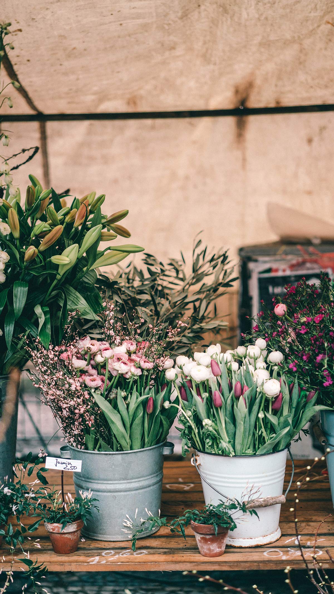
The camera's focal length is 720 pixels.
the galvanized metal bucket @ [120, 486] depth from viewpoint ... 2.045m
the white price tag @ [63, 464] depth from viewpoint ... 2.025m
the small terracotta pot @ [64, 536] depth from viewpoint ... 1.979m
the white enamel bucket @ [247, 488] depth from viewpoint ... 1.987m
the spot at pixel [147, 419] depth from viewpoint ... 2.084m
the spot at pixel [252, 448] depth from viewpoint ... 2.004m
